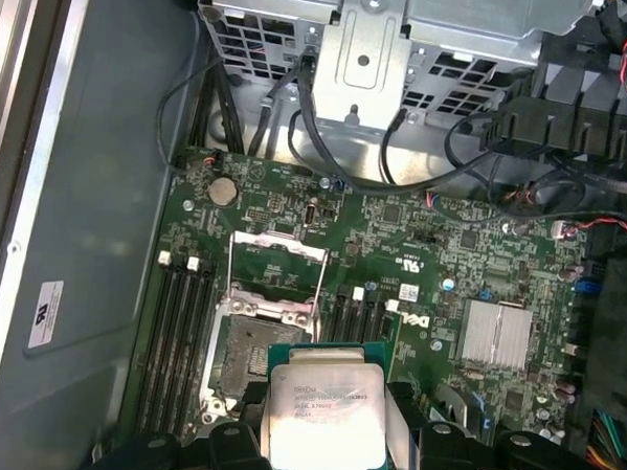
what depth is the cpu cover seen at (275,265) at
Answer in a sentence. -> The cpu cover seen at (275,265) lies at roughly 11.8 in from the camera.
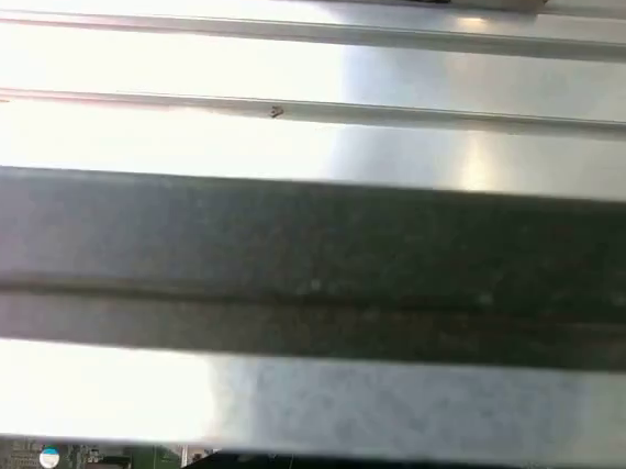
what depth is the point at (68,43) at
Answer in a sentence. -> The point at (68,43) lies at roughly 8.4 in from the camera.
